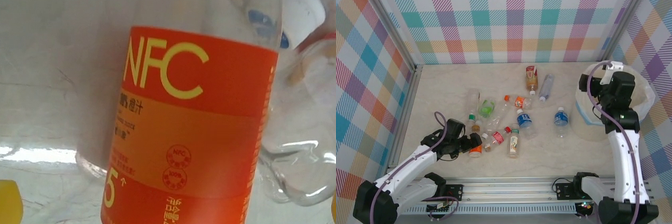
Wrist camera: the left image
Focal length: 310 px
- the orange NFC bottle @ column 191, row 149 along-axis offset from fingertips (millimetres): 10
